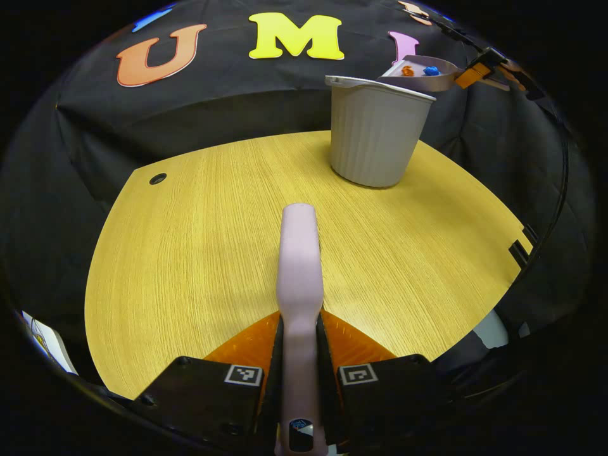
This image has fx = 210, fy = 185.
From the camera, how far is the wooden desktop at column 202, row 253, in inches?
about 11.5 in

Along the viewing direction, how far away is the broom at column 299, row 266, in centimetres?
about 14.3 cm

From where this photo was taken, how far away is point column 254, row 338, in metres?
about 0.104 m

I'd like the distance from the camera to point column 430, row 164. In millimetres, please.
about 548 mm

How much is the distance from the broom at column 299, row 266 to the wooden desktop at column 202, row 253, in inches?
about 8.6 in

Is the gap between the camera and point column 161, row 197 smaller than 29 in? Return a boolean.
true

